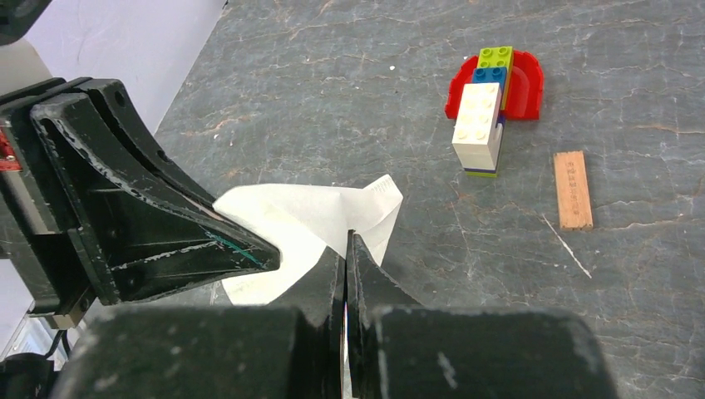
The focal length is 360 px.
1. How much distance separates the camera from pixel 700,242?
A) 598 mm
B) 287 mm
B
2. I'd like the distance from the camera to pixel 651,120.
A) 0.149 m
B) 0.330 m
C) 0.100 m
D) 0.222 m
B
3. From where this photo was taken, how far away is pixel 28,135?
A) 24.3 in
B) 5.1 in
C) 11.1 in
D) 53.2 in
B
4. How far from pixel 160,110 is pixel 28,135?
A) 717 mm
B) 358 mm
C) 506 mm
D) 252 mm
A
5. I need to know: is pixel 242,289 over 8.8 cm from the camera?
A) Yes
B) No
A
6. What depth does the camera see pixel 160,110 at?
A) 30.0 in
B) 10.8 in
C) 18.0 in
A
